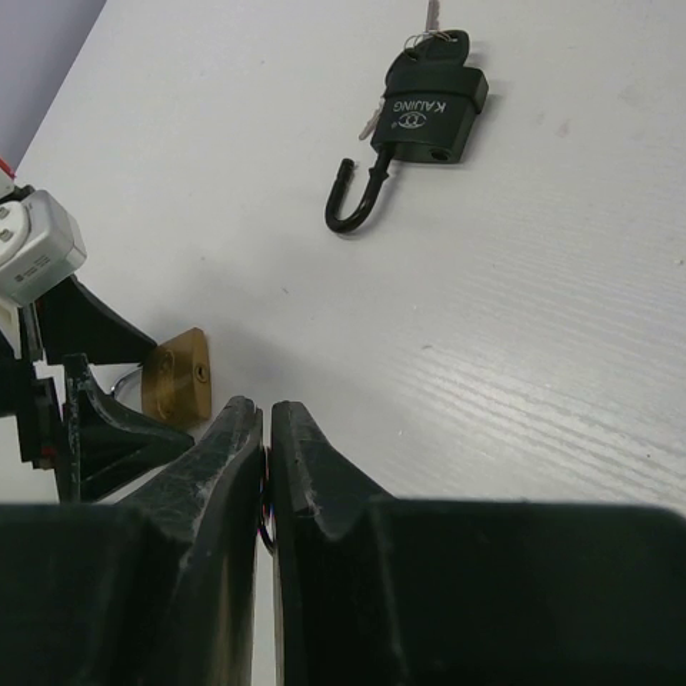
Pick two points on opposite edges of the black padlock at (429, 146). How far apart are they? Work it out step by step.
Actual size: about 5.4 cm
Endpoints: (377, 120), (458, 161)
Apparent size = sqrt((458 - 377)^2 + (161 - 120)^2) = 91 px
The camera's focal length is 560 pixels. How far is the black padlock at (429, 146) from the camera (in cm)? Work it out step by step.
Depth = focal length * actual size / apparent size = 560 * 5.4 / 91 = 33.2 cm
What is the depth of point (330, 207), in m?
0.357
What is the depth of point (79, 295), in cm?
35.9
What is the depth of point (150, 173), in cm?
51.1
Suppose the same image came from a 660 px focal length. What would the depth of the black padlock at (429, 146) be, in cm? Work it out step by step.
Depth = focal length * actual size / apparent size = 660 * 5.4 / 91 = 39.2 cm
